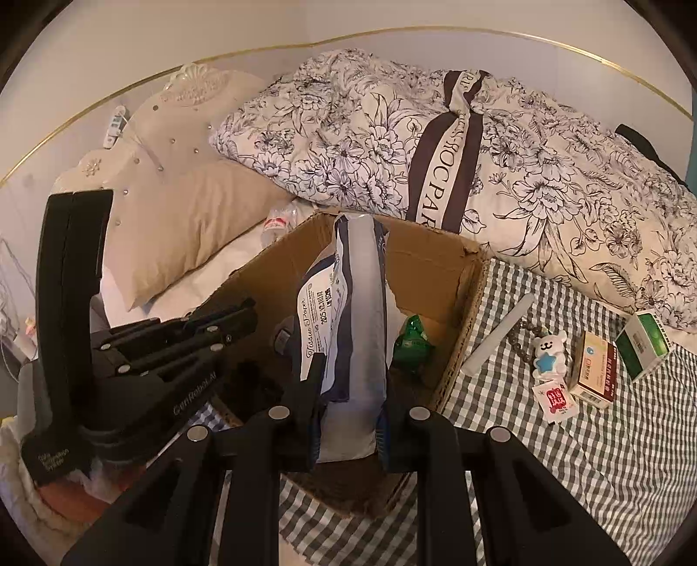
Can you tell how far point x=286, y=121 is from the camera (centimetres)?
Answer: approximately 61.2 centimetres
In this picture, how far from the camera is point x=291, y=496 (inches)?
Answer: approximately 8.7 inches
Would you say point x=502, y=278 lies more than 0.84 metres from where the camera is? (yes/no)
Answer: no
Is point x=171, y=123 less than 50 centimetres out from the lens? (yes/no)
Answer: no
